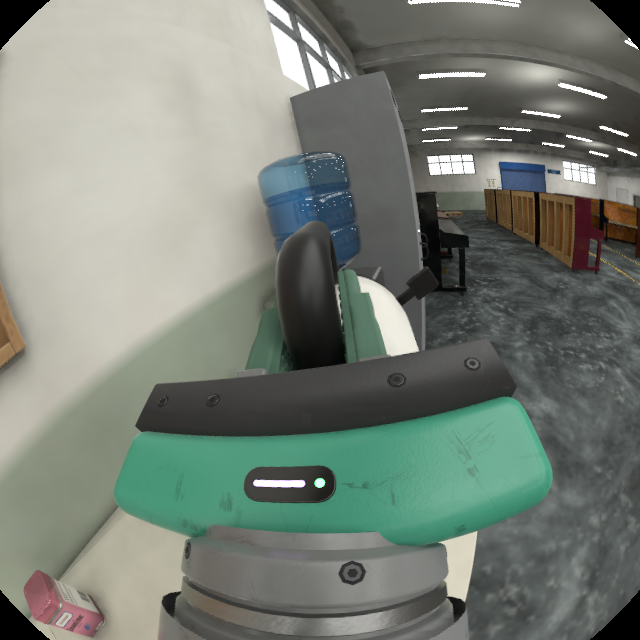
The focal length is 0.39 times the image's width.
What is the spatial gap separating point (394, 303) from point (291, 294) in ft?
0.540

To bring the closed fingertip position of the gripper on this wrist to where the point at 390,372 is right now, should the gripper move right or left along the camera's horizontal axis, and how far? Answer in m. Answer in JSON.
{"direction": "right", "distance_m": 0.018}

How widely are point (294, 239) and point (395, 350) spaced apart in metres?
0.093

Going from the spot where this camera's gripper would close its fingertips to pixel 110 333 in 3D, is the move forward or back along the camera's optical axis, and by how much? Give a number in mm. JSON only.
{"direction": "forward", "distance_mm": 199}

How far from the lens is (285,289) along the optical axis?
3.62 inches

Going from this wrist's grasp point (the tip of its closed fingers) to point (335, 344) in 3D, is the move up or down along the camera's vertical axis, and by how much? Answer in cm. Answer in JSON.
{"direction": "down", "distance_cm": 2.8}

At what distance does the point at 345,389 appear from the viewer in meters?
0.060

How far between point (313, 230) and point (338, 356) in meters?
0.062

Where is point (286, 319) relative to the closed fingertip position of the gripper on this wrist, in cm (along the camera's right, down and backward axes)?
(-1.2, 1.8, 5.9)

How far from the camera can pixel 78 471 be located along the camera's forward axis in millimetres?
243

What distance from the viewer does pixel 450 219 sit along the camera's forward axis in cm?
346.3

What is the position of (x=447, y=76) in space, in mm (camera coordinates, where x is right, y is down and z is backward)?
(2192, -4186, -2470)

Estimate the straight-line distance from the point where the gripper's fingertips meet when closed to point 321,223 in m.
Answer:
0.052

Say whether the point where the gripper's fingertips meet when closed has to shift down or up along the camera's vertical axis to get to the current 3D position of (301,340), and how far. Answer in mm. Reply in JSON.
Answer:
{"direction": "down", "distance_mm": 26}

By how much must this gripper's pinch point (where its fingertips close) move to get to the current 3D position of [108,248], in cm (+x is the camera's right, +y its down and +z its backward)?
(-39.0, -11.3, -18.6)

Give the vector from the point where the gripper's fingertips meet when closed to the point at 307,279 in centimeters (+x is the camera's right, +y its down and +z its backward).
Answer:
(-0.4, 0.4, 6.2)

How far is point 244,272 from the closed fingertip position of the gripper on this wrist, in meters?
0.603

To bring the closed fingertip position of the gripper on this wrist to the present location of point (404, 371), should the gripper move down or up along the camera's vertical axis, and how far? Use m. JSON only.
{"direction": "down", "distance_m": 0.031}

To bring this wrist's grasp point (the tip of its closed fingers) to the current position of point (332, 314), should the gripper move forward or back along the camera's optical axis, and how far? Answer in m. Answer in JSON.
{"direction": "back", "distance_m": 0.059}

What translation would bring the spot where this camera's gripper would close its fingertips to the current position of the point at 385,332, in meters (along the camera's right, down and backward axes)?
(0.045, 0.027, -0.016)
